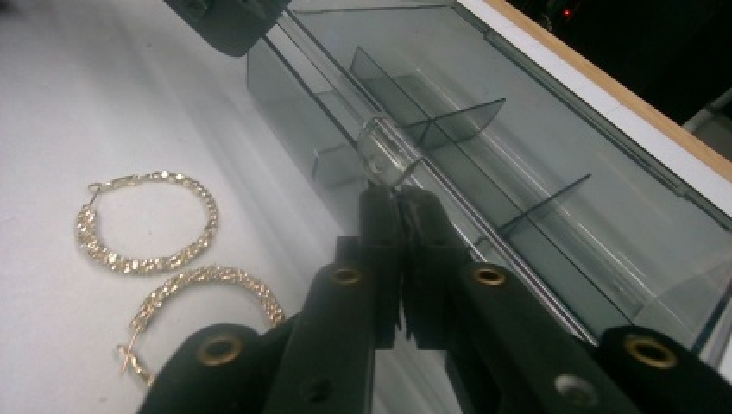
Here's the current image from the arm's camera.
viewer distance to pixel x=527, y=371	4.8cm
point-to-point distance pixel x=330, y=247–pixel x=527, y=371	10.3cm
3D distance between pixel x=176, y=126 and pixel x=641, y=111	40.1cm
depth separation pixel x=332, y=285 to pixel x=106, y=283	4.8cm
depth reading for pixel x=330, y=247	14.5cm
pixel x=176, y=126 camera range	16.2cm
